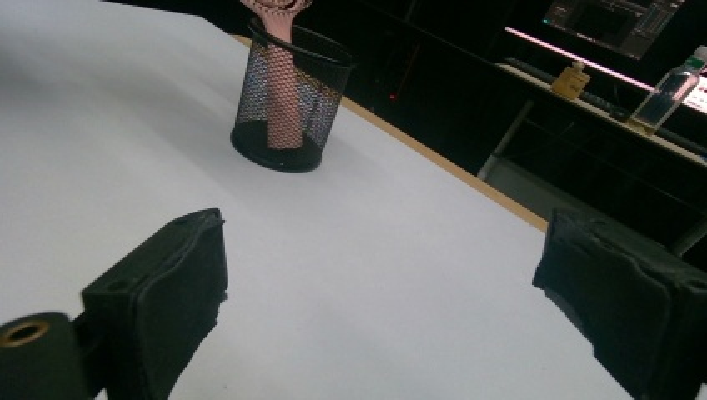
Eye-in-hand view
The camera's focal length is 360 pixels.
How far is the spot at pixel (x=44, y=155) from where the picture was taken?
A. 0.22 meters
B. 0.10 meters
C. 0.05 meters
A.
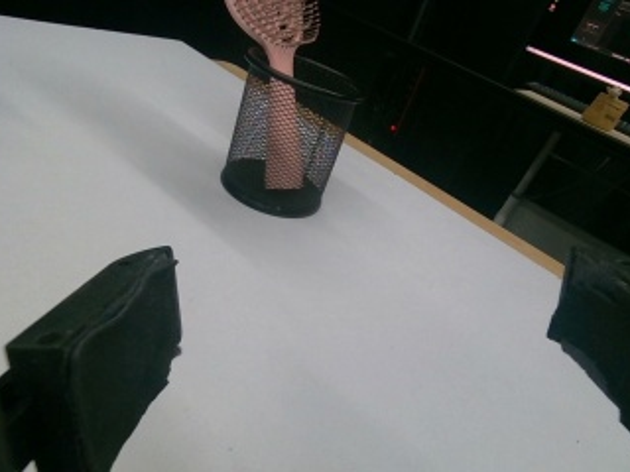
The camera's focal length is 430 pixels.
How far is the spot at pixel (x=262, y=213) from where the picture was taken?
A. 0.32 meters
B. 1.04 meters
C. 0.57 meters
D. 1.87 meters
A.
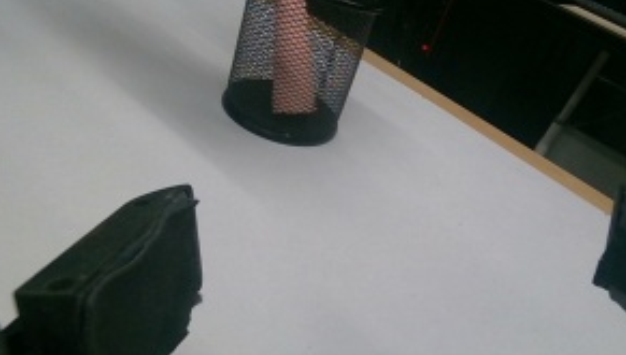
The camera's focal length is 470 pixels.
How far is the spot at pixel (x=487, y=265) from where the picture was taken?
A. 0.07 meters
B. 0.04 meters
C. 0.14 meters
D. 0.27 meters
D.
